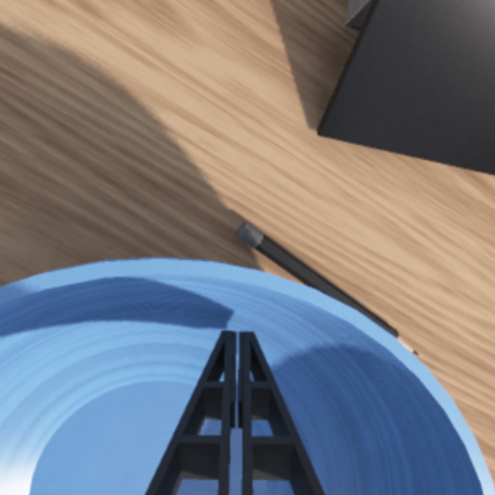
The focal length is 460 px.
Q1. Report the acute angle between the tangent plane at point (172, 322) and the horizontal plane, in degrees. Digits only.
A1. 39

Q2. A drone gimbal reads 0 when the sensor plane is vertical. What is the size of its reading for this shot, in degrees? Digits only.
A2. 77

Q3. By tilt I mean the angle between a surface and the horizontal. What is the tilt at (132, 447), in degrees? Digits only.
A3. 0

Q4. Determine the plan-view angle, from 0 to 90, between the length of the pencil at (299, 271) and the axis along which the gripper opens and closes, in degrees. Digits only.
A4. 34

